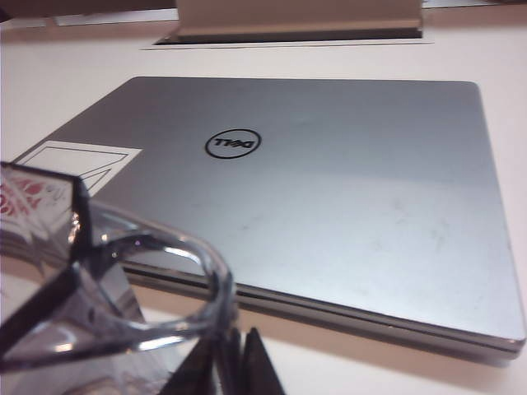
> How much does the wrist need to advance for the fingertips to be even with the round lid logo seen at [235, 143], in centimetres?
17.9cm.
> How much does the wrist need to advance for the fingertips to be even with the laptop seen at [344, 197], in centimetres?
11.2cm.
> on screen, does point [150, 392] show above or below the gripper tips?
Below.
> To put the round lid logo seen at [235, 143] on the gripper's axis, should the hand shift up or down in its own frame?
Down.
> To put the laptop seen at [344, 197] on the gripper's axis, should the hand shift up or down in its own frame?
Down.
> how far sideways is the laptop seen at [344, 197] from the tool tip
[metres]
0.048m to the right.
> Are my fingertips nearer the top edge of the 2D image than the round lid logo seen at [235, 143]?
No.
